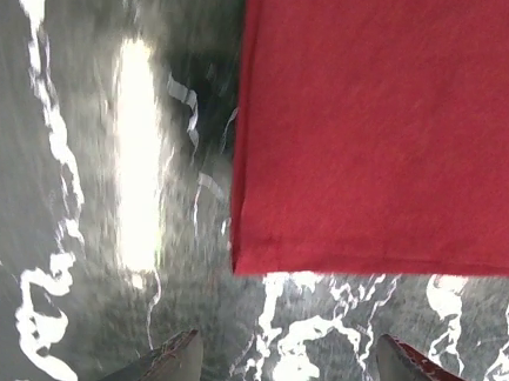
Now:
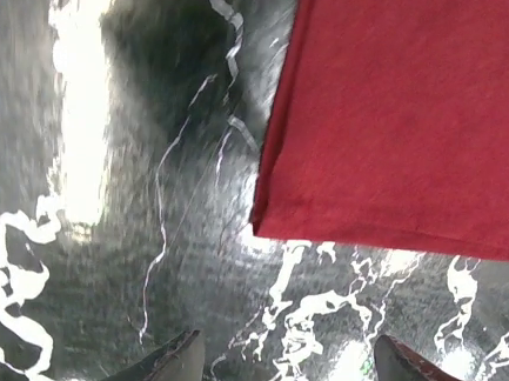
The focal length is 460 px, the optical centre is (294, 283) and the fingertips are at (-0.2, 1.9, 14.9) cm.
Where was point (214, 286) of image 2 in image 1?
[208, 320]
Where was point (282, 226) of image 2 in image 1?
[257, 263]
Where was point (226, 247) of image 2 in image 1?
[213, 285]
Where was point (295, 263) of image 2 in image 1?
[278, 295]
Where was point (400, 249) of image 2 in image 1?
[373, 274]
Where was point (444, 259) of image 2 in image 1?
[422, 279]
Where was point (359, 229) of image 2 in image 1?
[330, 260]
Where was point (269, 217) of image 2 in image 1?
[244, 256]
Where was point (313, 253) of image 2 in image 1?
[292, 284]
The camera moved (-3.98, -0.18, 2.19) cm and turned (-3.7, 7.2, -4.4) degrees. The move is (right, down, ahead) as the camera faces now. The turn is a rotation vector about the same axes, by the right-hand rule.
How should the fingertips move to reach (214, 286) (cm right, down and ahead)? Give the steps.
Match in image 1: (208, 320)
Lens distortion: small
With the camera's turn undone = (208, 320) rotated by (3.7, -7.2, 4.4) degrees = (145, 282)
Disparity in x = 145 − 214 = -69 px
Pixels from centre = 145 − 294 = -149 px
Depth = (focal length × move right − pixels from centre × move ahead) / disparity = (460 × (-3.98) − (-149) × 2.19) / (-69) = (-1830.8 − (-326.31)) / (-69) = -1504.49 / (-69) = 21.8 cm
Right of the camera = (x − centre x) × depth / focal length = (214 − 294) × 21.8 / 460 = -3.8 cm
Down from the camera = (y − centre y) × depth / focal length = (286 − 283) × 21.8 / 460 = 0.1 cm
Offset = (right, down, depth) − fingertips = (-3.8, 0.1, 21.8) − (-0.2, 1.9, 14.9) = (-3.6, -1.8, 6.9) cm
Between the fingers? no
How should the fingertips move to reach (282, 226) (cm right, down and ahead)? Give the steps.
Match in image 1: (257, 263)
Lens distortion: small
With the camera's turn undone = (257, 263) rotated by (3.7, -7.2, 4.4) degrees = (200, 227)
Disparity in x = 200 − 282 = -82 px
Pixels from centre = 200 − 294 = -94 px
Depth = (focal length × move right − pixels from centre × move ahead) / disparity = (460 × (-3.98) − (-94) × 2.19) / (-82) = (-1830.8 − (-205.86)) / (-82) = -1624.94 / (-82) = 19.8 cm
Right of the camera = (x − centre x) × depth / focal length = (282 − 294) × 19.8 / 460 = -0.5 cm
Down from the camera = (y − centre y) × depth / focal length = (226 − 283) × 19.8 / 460 = -2.5 cm
Offset = (right, down, depth) − fingertips = (-0.5, -2.5, 19.8) − (-0.2, 1.9, 14.9) = (-0.3, -4.4, 4.9) cm
Between the fingers? no
